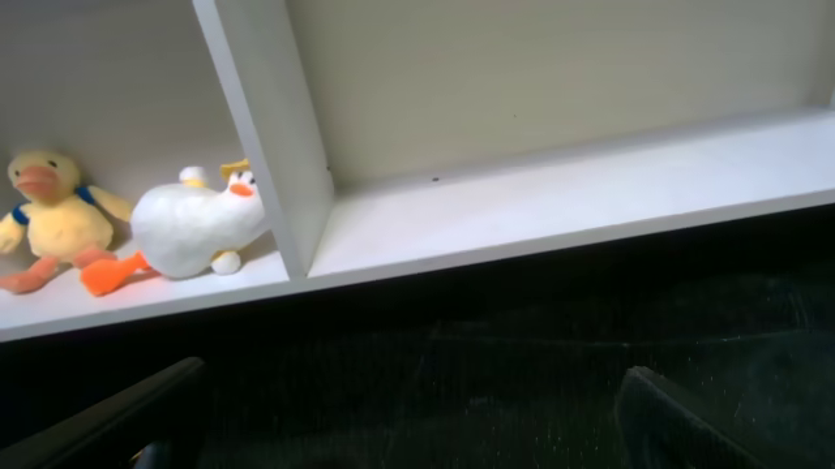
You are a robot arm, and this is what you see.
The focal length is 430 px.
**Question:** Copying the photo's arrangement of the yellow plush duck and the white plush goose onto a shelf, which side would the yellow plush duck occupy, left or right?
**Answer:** left

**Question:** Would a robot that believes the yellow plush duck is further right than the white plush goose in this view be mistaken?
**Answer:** yes

